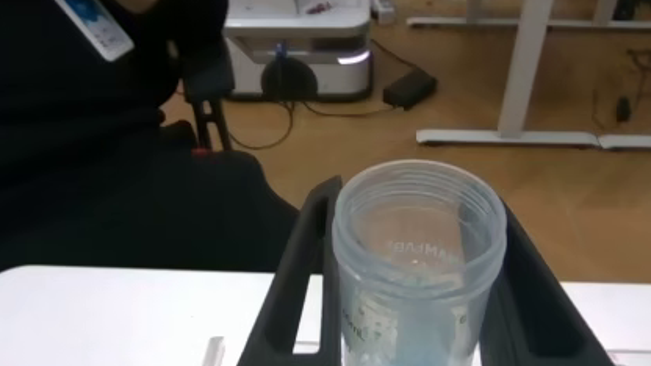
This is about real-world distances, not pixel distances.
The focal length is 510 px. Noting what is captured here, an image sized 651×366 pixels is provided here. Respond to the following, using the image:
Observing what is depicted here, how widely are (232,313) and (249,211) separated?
270 mm

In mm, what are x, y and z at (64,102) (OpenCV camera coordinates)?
(-295, -91, 600)

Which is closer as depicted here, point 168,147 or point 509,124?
point 168,147

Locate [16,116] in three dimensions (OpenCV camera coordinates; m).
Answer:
(-0.331, -0.070, 0.568)

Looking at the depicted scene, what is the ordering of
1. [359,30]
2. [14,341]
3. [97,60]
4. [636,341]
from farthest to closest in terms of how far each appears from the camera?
[359,30] → [97,60] → [14,341] → [636,341]

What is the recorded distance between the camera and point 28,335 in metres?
0.312

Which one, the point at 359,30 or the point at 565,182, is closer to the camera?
the point at 565,182

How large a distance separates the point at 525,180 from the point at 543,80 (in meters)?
0.663

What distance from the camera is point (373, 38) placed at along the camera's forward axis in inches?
91.34

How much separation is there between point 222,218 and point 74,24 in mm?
299

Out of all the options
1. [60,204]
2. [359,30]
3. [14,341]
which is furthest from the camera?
[359,30]

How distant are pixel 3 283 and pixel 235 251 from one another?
0.753ft

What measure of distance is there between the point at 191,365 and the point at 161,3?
1.732 feet

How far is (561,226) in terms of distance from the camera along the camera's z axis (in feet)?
4.401

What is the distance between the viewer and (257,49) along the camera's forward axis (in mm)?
1815

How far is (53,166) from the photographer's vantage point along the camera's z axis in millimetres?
585

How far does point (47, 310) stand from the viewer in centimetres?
32.7

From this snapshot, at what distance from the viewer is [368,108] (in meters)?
1.854

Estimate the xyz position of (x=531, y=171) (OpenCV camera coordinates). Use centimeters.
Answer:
(63.9, -3.6, 153.2)

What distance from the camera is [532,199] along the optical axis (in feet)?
4.704

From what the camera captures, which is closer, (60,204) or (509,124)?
(60,204)

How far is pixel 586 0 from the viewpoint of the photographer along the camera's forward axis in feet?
8.517

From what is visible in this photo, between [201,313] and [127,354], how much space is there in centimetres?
4.7
